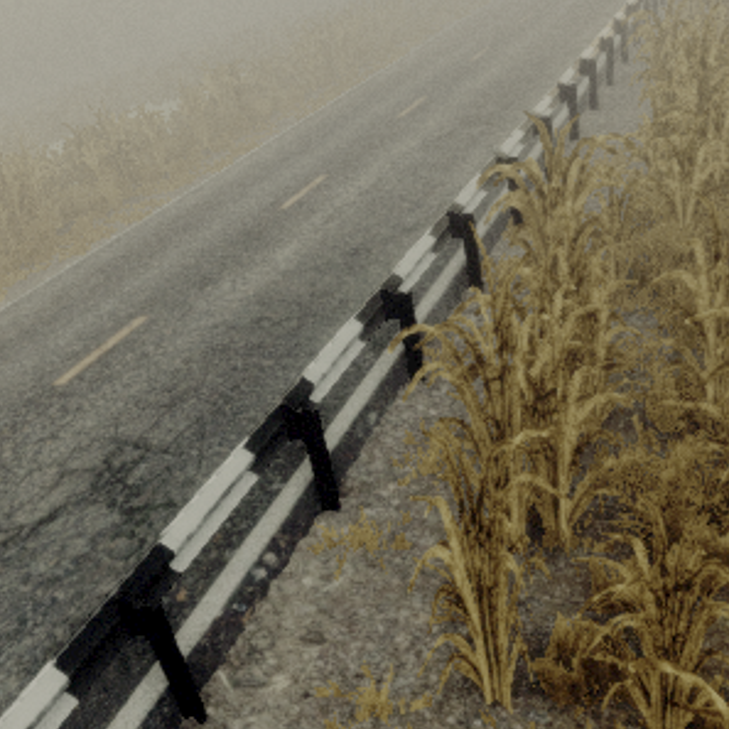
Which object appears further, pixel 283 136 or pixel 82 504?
pixel 283 136

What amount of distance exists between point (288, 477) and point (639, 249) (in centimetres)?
438

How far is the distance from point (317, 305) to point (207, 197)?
24.0 feet

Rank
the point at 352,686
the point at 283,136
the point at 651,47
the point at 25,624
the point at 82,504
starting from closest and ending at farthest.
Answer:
the point at 352,686 < the point at 25,624 < the point at 82,504 < the point at 651,47 < the point at 283,136

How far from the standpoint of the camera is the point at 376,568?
5.29 metres

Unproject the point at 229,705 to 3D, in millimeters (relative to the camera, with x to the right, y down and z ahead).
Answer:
(-792, 1997, 4356)

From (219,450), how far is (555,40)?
63.4 feet

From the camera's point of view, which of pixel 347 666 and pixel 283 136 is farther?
pixel 283 136

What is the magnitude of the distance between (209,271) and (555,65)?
11904mm

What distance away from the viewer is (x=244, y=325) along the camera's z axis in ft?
29.5

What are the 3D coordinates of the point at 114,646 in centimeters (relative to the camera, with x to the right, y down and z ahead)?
(-136, 154, 400)

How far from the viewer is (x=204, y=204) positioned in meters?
14.9

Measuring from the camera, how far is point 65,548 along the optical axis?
5684 mm

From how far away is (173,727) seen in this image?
4.23 metres

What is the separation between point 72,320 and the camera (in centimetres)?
1043

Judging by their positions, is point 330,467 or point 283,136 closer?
point 330,467

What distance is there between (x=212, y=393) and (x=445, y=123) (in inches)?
409

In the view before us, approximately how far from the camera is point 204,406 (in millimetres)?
7406

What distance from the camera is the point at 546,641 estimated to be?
451 centimetres

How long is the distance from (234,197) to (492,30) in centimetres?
1601

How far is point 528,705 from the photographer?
413cm

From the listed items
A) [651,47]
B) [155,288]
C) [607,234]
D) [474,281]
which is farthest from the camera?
[651,47]

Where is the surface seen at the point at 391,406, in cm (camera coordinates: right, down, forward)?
(21, 40, 716)
